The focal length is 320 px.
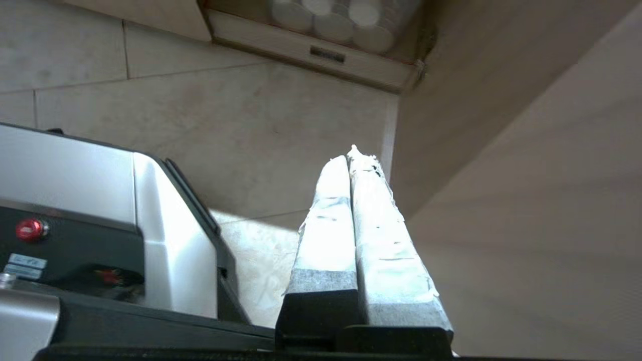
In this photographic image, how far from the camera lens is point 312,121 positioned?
0.728 metres

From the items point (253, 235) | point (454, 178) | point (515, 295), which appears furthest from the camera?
point (253, 235)

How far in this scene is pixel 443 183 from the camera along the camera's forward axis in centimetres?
43.9

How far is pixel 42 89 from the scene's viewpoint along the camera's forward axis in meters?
0.679

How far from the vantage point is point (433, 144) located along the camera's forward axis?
490 millimetres

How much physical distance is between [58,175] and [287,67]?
0.490m

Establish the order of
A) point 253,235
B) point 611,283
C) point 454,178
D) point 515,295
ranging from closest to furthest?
point 611,283 < point 515,295 < point 454,178 < point 253,235

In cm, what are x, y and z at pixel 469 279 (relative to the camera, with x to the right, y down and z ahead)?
(15.3, 10.0, 33.6)

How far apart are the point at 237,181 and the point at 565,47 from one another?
23.10 inches

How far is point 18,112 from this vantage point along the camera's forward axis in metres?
0.668

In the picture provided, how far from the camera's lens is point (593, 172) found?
0.696 feet

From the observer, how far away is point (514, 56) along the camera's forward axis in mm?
321

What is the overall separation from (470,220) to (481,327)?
10.9cm

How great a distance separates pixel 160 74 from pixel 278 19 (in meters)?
0.293

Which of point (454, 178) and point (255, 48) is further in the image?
point (255, 48)

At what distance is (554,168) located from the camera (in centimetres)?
24.6

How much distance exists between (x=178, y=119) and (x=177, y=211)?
347 mm

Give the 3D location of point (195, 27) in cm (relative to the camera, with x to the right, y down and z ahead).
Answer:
(-25.0, -30.7, 62.7)

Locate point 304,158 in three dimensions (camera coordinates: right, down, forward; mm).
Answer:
(-41, -55, 712)

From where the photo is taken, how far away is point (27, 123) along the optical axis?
66.8cm

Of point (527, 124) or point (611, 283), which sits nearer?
point (611, 283)

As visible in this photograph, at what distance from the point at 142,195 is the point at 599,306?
472mm

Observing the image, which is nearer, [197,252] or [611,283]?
[611,283]
